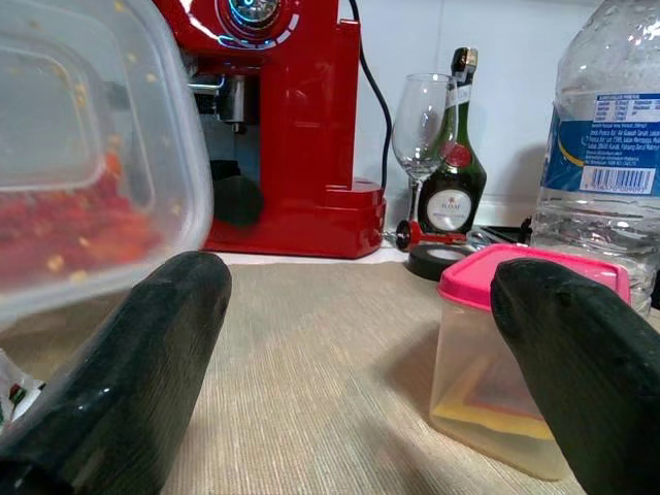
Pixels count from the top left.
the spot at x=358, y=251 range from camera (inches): 17.4
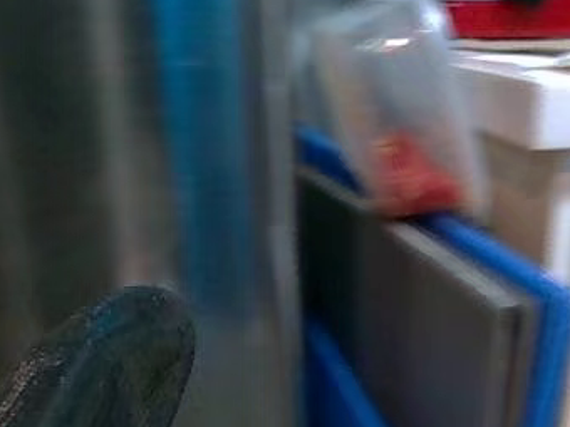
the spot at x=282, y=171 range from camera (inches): 12.2
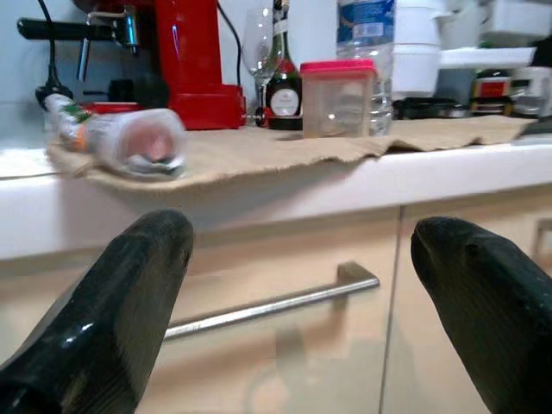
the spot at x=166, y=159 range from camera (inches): 7.3
